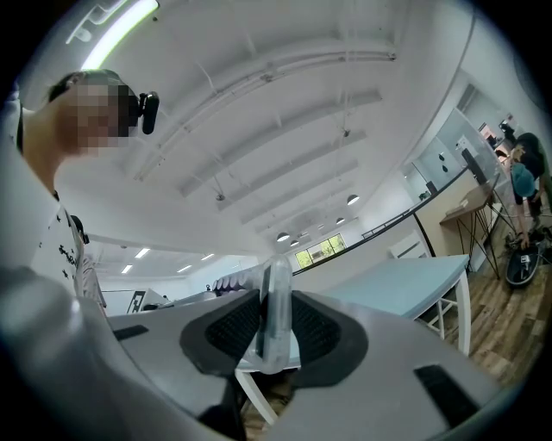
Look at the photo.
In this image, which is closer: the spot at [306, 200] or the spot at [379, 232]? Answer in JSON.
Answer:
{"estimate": "spot at [379, 232]"}
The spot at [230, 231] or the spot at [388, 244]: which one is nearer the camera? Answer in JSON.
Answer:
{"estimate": "spot at [388, 244]"}
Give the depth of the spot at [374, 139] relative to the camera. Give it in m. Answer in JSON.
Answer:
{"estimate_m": 3.11}
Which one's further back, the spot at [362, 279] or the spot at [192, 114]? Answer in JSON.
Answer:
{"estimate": "spot at [192, 114]"}
